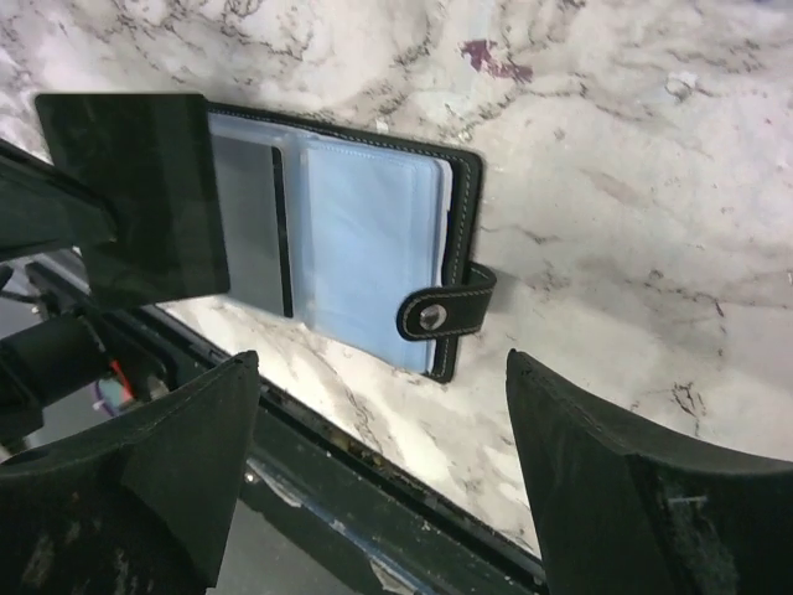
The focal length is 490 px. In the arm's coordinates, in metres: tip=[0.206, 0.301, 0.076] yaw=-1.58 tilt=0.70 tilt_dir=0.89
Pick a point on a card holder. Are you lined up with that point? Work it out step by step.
Card holder: pixel (387, 282)
Spot straight below the gripper: (415, 337)
Gap right in the image: about -0.036 m
Gap up in the image: about 0.000 m
Image right, in the arm's axes = (cos(yaw), sin(yaw)) = (cos(-1.58), sin(-1.58)) = (-0.009, -1.000)
Image up, in the arm's axes = (-sin(yaw), cos(yaw)) = (1.000, -0.009)
Move = gap right * image right + gap up * image up = -0.036 * (-0.009, -1.000) + 0.000 * (1.000, -0.009) = (0.000, 0.036) m
Target = tip + move = (0.206, 0.301) + (0.000, 0.036) = (0.206, 0.337) m
Length of the move = sqrt(0.000^2 + 0.036^2) = 0.036 m
Lined up (within 0.02 m)? 0.036 >= 0.02, so no
